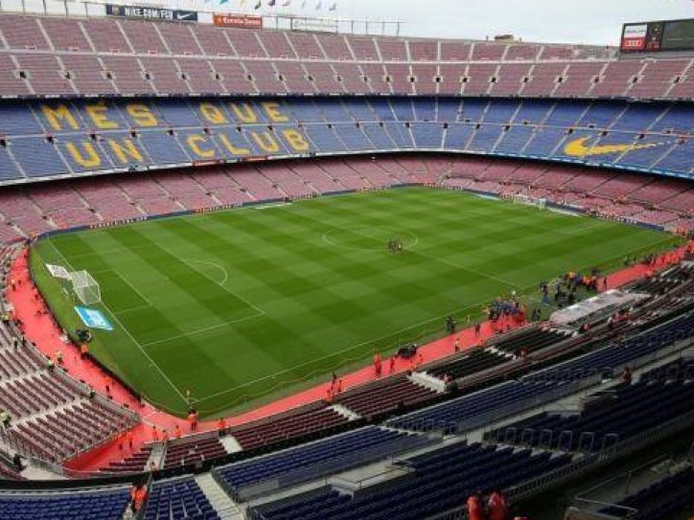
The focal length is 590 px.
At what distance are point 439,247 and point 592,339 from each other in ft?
54.8

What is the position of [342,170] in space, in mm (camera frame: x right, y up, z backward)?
(-556, 9419, -62311)

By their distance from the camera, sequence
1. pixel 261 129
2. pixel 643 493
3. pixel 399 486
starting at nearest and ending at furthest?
pixel 643 493 → pixel 399 486 → pixel 261 129

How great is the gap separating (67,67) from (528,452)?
187ft

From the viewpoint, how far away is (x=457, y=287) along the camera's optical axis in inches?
1322

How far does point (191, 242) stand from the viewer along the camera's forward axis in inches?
1611

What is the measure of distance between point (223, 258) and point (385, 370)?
16573 mm

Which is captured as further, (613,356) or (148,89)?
(148,89)

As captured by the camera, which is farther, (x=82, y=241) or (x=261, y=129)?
(x=261, y=129)

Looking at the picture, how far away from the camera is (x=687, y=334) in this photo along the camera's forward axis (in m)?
20.1

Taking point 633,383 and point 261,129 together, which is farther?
point 261,129

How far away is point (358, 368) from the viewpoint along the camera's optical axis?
2521 cm

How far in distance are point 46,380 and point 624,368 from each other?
68.3 ft

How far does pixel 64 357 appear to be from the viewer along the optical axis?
25.3 metres

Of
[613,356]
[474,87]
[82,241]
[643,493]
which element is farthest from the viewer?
[474,87]

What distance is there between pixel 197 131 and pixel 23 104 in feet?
52.3

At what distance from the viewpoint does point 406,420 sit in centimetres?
1796

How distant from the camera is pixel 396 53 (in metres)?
78.5

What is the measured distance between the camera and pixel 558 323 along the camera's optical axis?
27990 millimetres

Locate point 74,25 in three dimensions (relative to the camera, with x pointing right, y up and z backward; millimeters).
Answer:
(-28338, 24394, -59108)

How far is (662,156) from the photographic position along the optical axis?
180ft

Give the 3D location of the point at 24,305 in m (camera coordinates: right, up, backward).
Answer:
(-17.20, -2.45, -30.21)

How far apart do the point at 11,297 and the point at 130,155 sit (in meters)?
24.0
